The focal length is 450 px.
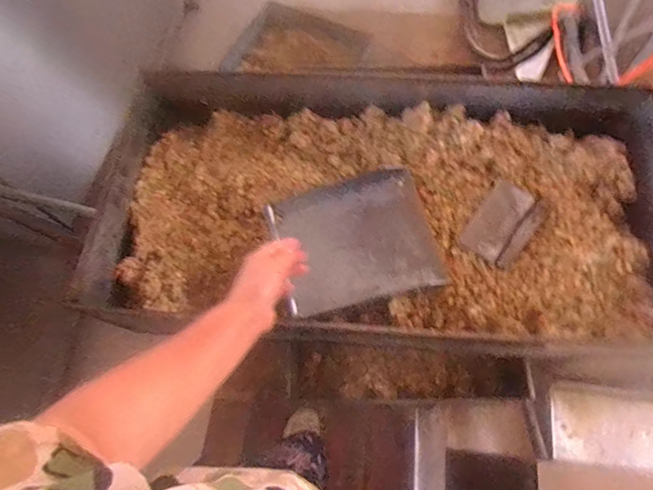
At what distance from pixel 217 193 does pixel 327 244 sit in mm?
233

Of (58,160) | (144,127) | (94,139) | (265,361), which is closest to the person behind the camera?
(144,127)

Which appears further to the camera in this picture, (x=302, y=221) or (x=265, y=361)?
(x=265, y=361)

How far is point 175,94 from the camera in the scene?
2.914 feet

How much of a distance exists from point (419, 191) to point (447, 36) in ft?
5.482

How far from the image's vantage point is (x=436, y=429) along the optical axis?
1431 mm

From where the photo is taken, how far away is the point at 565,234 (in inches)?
29.18

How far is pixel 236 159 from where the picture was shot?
0.880m

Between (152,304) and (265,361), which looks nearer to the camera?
(152,304)

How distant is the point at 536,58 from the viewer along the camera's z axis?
1.572 m

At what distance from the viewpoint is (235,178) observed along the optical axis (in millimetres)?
862

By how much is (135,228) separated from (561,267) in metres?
0.725

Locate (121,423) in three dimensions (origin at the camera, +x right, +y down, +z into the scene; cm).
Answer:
(-19.0, 16.6, 43.2)

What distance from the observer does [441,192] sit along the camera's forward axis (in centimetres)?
79.9

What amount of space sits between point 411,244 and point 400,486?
0.845m

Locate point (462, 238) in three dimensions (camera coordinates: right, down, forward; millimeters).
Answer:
(239, -12, 782)

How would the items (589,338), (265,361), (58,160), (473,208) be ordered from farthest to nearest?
(265,361)
(58,160)
(473,208)
(589,338)

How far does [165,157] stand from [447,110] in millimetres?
535

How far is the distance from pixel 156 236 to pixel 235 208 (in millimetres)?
145

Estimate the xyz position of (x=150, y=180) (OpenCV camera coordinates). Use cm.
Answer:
(-32.3, -11.9, 84.8)

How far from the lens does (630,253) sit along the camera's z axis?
27.25 inches

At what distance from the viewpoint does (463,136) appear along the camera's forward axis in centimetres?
80.7

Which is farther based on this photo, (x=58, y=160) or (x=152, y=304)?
(x=58, y=160)
